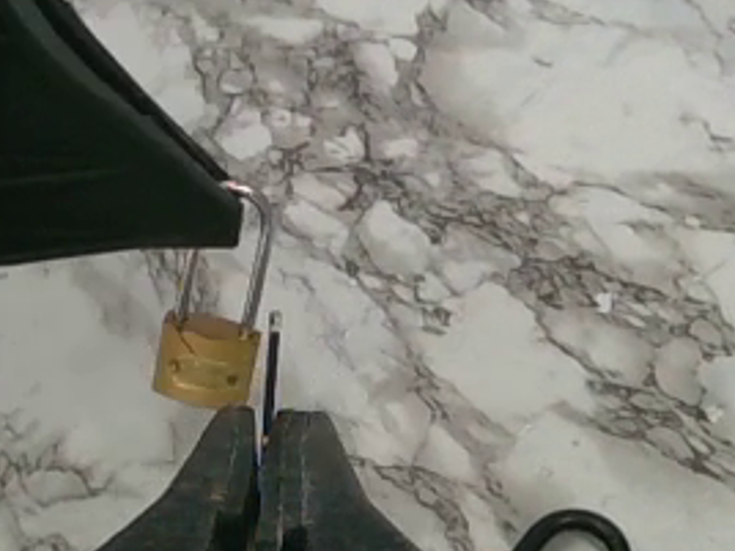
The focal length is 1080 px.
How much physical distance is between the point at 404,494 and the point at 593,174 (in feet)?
0.49

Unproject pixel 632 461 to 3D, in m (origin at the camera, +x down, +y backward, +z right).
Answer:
(0.058, -0.340, 0.082)

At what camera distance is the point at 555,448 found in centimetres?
34.8

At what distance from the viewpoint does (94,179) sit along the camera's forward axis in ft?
0.94

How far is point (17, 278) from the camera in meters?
0.44

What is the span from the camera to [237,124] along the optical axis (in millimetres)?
471

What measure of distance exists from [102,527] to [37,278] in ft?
0.40

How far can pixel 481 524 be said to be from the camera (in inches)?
13.22

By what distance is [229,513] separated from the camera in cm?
10.2

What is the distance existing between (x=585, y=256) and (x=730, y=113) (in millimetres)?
88

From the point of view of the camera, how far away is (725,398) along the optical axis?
1.139 feet

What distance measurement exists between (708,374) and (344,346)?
12.4cm

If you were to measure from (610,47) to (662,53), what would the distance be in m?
0.02

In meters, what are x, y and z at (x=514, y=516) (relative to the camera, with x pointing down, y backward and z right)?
(0.075, -0.335, 0.045)

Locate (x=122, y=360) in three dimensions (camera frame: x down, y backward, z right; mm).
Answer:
(32, -402, -92)

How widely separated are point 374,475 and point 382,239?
0.10 meters

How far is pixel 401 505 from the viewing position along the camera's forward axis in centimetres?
34.5

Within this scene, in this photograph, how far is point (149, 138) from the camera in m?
0.28
